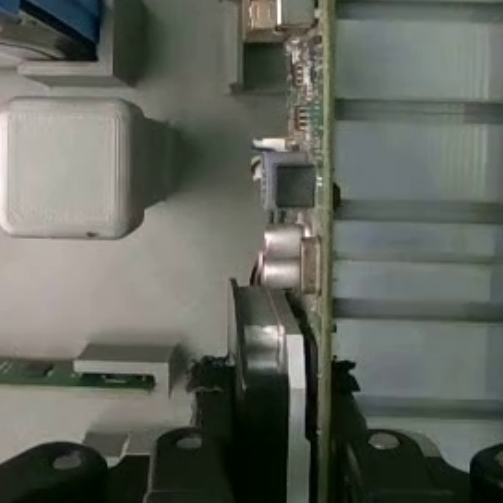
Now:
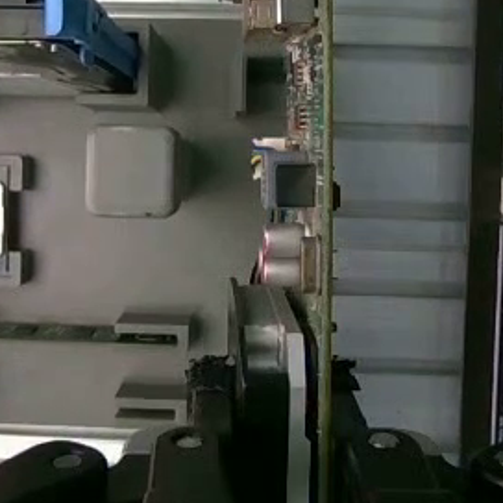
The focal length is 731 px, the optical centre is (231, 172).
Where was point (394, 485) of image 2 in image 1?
on the gripper
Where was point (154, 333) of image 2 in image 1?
[125, 373]
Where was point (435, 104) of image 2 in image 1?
[483, 76]
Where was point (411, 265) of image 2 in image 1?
[453, 281]
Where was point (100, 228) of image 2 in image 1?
[58, 235]
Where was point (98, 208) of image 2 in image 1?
[16, 224]
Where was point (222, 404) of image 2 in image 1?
on the gripper
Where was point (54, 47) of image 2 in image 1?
out of view
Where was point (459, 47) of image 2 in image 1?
out of view
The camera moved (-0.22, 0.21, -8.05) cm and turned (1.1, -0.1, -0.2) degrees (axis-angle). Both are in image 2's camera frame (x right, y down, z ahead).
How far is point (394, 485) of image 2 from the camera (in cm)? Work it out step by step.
Match in image 1: it moves with the camera, so can't triangulate
Depth ~ 9.4 cm
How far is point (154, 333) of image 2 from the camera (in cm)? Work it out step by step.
Match in image 1: (125, 373)
Lens distortion: small
With the camera's turn undone = (125, 373) rotated by (-1.1, 0.1, 0.2) degrees = (125, 388)
Disparity in y = 388 - 333 = 55 px
Pixels from centre = 388 - 172 = 216 px
Depth = (focal length * move down - pixels from centre * move ahead) / disparity = (731 * 0.21 - 216 * (-8.05)) / 55 = (153.51 - (-1738.8)) / 55 = 1892.31 / 55 = 34.4 cm
